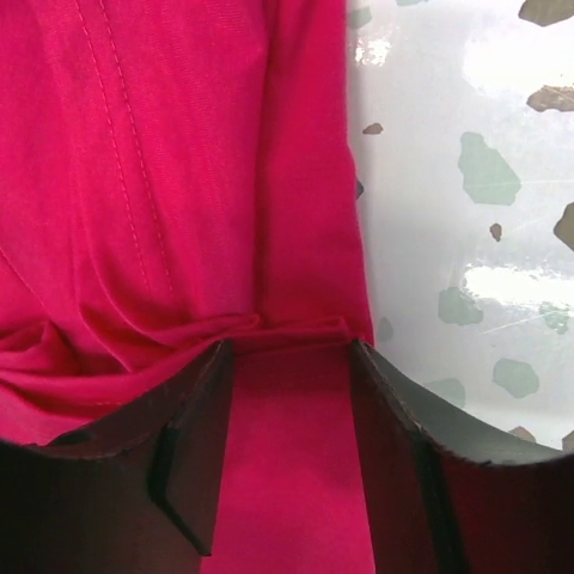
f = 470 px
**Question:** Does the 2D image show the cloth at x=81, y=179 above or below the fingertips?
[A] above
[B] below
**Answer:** A

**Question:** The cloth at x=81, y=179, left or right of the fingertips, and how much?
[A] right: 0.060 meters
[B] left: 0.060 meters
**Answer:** B

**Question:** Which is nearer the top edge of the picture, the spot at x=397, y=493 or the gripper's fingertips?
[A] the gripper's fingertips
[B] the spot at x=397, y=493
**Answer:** A

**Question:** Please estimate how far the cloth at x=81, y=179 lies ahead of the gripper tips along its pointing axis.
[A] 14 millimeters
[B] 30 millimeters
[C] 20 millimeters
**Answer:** B

